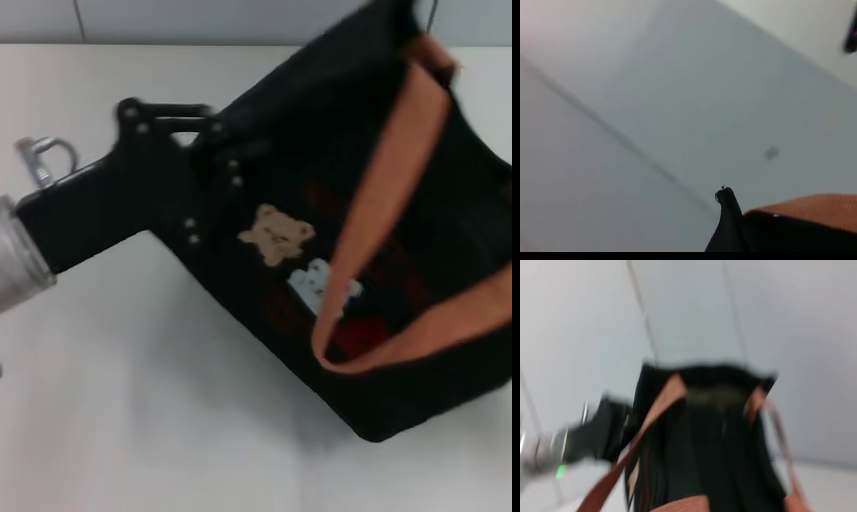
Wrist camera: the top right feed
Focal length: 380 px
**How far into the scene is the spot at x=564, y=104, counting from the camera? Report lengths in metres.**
About 0.900 m.

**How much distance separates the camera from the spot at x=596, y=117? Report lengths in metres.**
About 0.894 m from the camera.

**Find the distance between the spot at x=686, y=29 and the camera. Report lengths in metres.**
Approximately 0.831 m.

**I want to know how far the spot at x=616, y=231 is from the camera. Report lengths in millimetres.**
Close to 700 mm.

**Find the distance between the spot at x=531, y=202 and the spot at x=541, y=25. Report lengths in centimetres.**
Estimated: 45.7 cm.

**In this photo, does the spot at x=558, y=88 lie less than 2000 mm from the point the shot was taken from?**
yes

